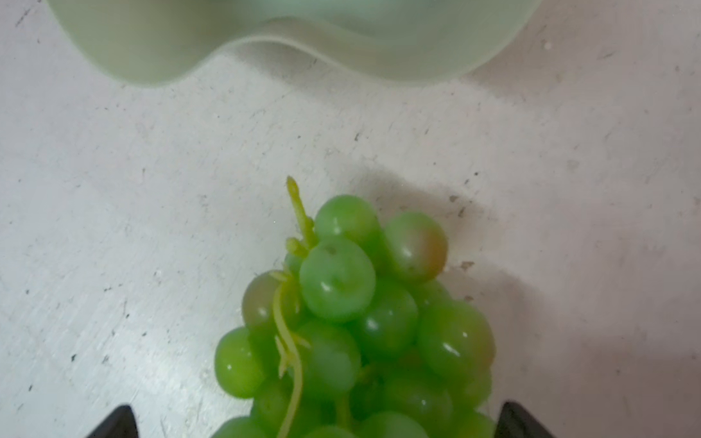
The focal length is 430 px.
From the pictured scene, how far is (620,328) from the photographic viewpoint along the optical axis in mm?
135

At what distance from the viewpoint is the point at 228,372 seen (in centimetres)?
11.0

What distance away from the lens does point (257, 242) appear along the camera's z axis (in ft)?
0.497

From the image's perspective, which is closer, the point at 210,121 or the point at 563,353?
the point at 563,353

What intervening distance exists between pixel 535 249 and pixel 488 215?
0.016m

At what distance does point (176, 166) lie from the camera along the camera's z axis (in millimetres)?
159

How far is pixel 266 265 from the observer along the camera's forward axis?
150 mm

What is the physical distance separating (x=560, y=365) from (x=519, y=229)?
38 mm

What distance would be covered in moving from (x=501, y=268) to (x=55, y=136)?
0.179 metres

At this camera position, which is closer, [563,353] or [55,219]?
[563,353]

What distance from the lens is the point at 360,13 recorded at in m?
0.155

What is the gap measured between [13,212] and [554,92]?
21.0 centimetres

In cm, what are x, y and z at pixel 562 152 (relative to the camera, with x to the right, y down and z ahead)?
(6.7, -2.0, 14.3)

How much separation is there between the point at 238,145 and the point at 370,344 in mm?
87

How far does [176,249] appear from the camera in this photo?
0.509 feet

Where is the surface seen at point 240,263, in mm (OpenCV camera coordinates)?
(-40, 14, 151)

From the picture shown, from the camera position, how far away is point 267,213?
0.499 ft

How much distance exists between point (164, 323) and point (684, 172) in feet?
0.569

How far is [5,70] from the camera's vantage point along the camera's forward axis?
179 mm

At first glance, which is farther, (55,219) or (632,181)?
(55,219)

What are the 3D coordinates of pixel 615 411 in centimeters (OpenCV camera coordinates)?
(7.3, 4.9, 13.2)
